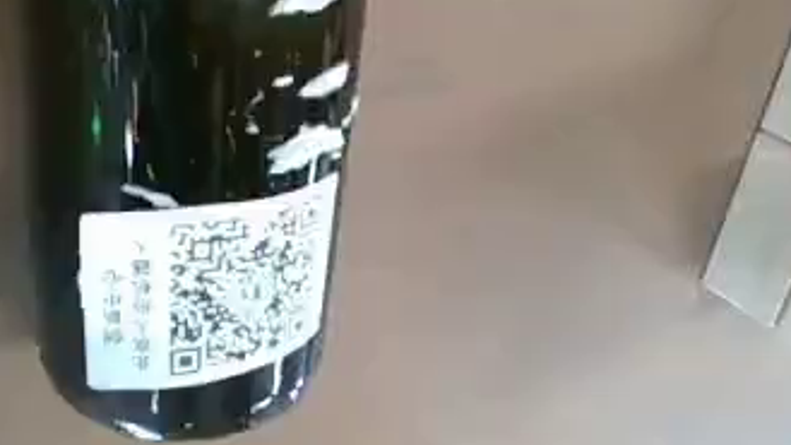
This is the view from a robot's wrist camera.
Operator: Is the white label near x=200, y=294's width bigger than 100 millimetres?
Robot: No
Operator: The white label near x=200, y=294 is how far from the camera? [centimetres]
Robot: That's 22.3 centimetres.
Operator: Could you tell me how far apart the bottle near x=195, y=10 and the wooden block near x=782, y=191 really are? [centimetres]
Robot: I'd say 40.0 centimetres.
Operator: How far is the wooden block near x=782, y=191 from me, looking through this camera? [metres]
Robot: Around 0.484 metres.
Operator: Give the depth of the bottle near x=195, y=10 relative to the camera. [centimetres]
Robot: Estimated at 19.6 centimetres.
